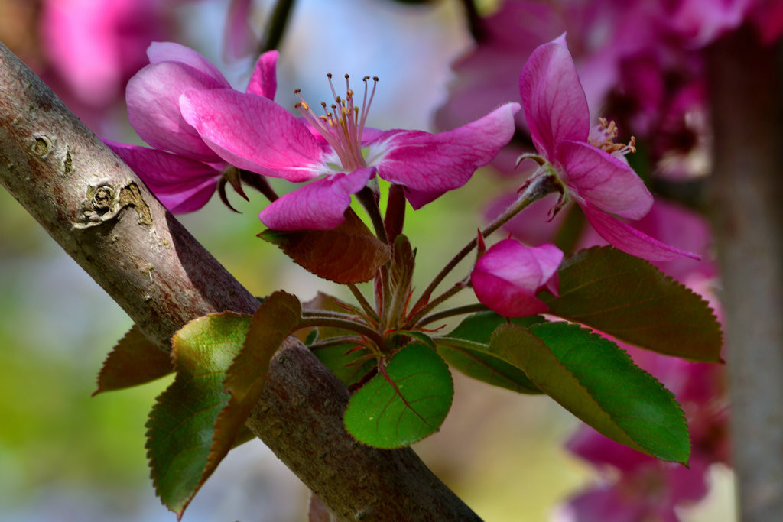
Q1. Where along the depth axis is the small leaf @ (600, 387), counting from the camera?
A1. Roughly 16.0 centimetres.

Q2. Could you estimate how far the green leaf @ (193, 406) is from the camera?
A2. Somewhere near 15.7 centimetres.

Q3. What's the spatial distance between the green leaf @ (193, 406) and the small leaf @ (600, 387)?
A3. Around 5.5 centimetres, point to point.

Q4. How distant is the spot at (415, 309) from the bark knot @ (111, 204)?
A4. I'd say 4.7 centimetres.

Q5. How far is it from the spot at (503, 343) over to the spot at (634, 414)?
A5. The distance is about 2.0 centimetres.

Q6. How far does the bark knot @ (111, 204) lie from the point of view of this shot?
A6. Around 15.6 centimetres.

Q7. Depth of the spot at (415, 309) from the viewer?
A7. The spot at (415, 309) sits about 17.6 centimetres away.

Q8. What's the camera's distance to the spot at (503, 343)?
A8. About 15.6 centimetres from the camera.

